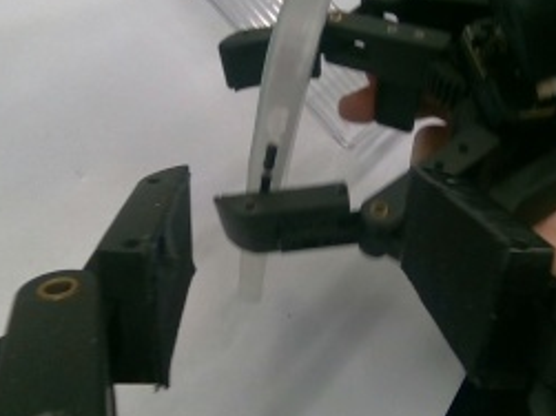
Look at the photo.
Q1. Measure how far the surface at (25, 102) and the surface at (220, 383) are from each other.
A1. 18.0 centimetres.

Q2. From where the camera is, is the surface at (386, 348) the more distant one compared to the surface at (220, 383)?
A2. Yes.

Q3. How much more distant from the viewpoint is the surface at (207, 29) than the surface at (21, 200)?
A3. 9.6 centimetres.

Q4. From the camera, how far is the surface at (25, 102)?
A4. 24.7 centimetres.

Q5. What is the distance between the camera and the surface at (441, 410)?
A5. 30.2 centimetres.

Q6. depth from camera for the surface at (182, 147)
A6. 28.3 centimetres.

